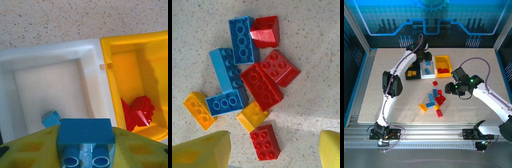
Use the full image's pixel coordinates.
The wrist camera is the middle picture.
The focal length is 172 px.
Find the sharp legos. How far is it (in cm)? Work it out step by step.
Pixel: (258, 83)
Edge pixels: (249, 67), (275, 104)
Apparent size = sqrt((275 - 249)^2 + (104 - 67)^2) = 45 px
Physical size ≈ 6.2 cm
Depth = focal length * physical size / apparent size = 172 * 6.2 / 45 = 23.7 cm
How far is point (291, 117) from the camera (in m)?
0.26
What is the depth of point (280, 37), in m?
0.24
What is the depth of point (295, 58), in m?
0.24
